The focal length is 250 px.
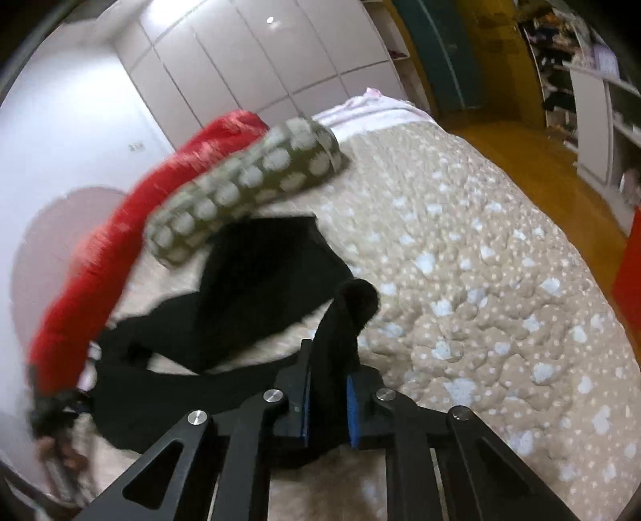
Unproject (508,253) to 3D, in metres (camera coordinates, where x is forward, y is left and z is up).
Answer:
(0.144, -0.138, 0.023)

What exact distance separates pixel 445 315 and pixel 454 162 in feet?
0.72

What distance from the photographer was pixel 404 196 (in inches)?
9.53

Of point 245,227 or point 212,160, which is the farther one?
point 212,160

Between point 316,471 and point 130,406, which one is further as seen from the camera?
point 130,406

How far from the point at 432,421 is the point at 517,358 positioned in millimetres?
82

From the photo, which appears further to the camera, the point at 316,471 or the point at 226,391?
the point at 226,391

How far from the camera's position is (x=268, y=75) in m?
1.41

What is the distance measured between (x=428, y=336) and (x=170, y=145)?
2745 mm

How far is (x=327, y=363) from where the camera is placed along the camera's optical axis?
10.4cm

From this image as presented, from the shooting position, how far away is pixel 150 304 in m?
0.40

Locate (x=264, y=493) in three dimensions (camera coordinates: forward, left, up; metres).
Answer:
(0.044, 0.014, -0.052)

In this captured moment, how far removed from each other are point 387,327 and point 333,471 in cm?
9.7

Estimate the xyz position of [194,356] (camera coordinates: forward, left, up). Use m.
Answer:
(0.210, 0.123, -0.070)

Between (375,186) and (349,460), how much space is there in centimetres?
28.9

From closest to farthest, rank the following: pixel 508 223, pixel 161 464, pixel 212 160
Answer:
pixel 161 464
pixel 508 223
pixel 212 160

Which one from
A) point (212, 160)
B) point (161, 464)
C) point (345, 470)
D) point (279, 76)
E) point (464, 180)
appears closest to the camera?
point (161, 464)

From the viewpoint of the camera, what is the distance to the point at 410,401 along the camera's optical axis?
2.90 inches

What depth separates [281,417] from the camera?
2.84 inches

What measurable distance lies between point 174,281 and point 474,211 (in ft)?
1.54

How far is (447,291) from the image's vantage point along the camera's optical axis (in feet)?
0.50

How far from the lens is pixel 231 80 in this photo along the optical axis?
1432 millimetres

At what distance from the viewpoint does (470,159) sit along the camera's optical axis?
24.7cm
